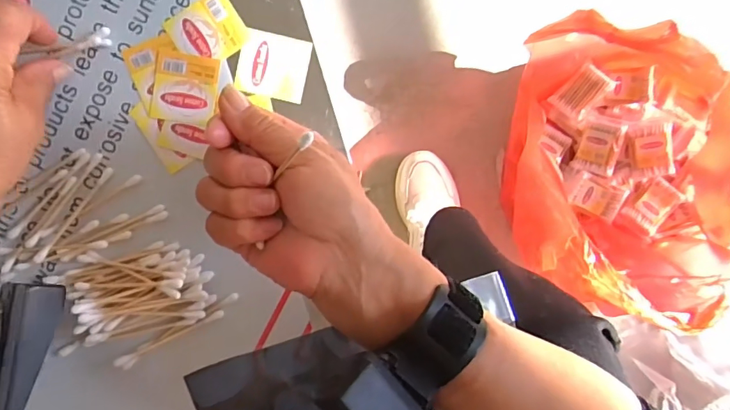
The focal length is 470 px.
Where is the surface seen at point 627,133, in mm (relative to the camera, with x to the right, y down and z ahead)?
(370, -101, 665)

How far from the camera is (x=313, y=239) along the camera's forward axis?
0.779 feet

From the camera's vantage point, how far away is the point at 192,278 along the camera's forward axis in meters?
0.292

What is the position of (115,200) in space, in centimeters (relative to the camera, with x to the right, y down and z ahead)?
(-16.0, -0.3, 30.1)

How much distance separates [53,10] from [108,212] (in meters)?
0.131

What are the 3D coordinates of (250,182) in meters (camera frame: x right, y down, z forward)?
(-0.058, -0.012, 0.240)

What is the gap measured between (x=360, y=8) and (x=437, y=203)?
0.335 meters

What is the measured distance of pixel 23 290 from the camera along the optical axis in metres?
0.253

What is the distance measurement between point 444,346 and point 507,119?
583 mm

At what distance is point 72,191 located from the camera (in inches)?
11.76

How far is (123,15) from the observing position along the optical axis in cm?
29.7

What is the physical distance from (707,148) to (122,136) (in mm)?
710

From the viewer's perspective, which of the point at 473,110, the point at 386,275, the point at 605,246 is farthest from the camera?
the point at 473,110

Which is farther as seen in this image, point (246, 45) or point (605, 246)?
point (605, 246)

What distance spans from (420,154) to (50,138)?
1.688 ft

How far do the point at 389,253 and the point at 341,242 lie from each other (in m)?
0.025

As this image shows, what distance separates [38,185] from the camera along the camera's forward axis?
11.80 inches

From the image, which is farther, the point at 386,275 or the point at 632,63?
the point at 632,63

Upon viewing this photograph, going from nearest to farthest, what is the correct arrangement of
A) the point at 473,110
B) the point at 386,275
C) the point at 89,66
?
1. the point at 386,275
2. the point at 89,66
3. the point at 473,110

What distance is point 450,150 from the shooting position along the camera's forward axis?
76.8 centimetres

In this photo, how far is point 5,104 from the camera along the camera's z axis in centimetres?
23.6

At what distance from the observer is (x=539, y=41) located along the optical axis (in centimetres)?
65.7
